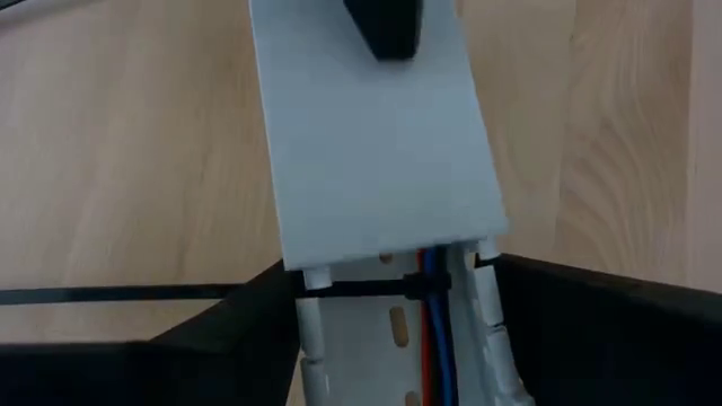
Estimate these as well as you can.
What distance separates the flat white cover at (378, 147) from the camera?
9 cm.

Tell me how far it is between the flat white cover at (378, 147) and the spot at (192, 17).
11 cm.

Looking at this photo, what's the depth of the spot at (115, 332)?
12 cm.

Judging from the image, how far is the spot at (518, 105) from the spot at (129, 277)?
15 cm.

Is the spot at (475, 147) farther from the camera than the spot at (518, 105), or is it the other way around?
The spot at (518, 105).

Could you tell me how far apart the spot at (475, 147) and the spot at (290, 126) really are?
4 cm.

